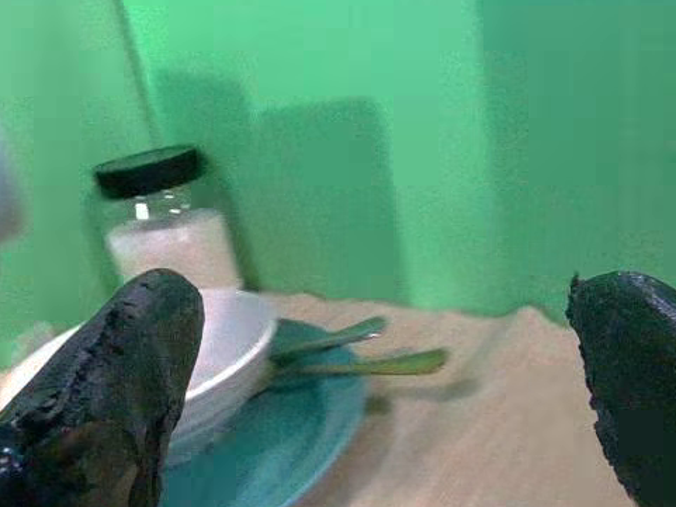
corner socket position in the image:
no corner socket in view
